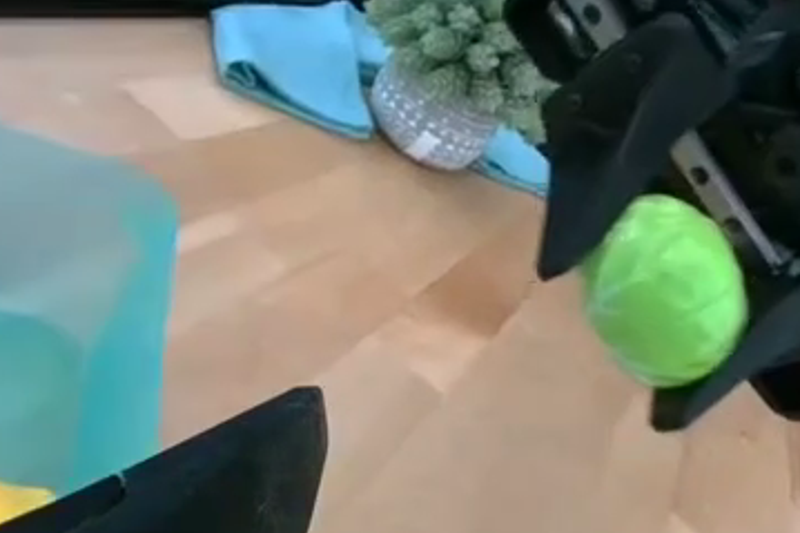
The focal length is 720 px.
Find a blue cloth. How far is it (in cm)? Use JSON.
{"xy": [301, 54], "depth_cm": 50.0}
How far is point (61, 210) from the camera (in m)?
0.233
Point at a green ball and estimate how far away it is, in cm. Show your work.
Pixel: (667, 304)
Edge pixels: (603, 241), (732, 347)
Apparent span = sqrt((732 - 603)**2 + (347 - 241)**2) = 167 px
Actual span ~ 4.4 cm
Distance from the camera = focal length * actual span / apparent span = 720 * 4.4 / 167 = 19.0 cm
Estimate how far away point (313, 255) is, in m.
0.376
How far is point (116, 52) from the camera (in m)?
0.394
